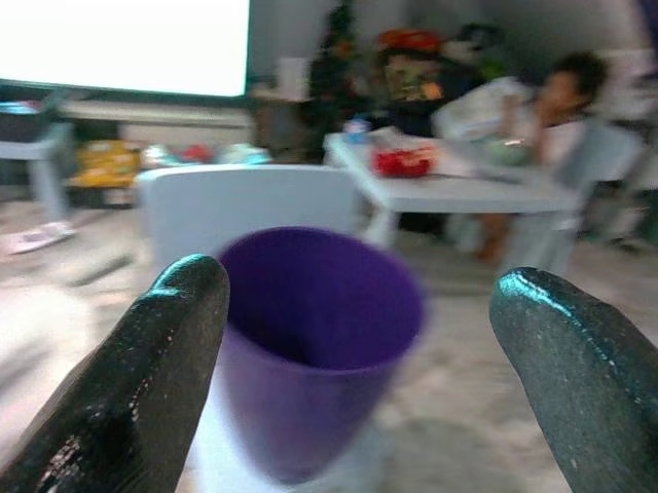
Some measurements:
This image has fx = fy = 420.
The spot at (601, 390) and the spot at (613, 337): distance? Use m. 0.009
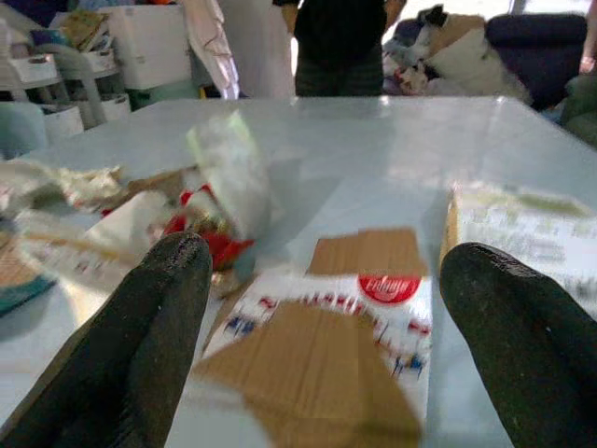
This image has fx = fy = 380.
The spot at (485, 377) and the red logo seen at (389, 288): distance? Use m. 0.133
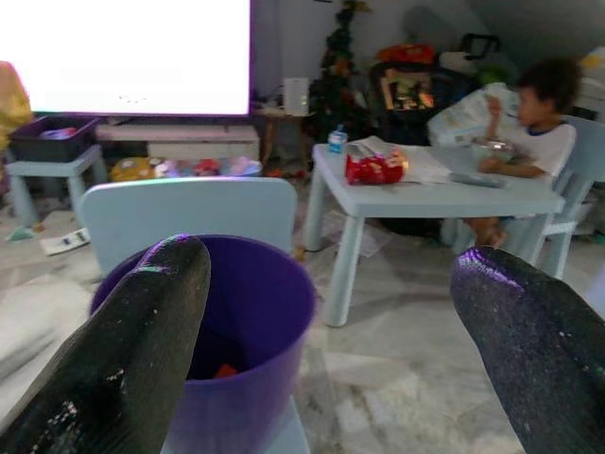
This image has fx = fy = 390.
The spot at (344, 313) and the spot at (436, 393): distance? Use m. 0.341
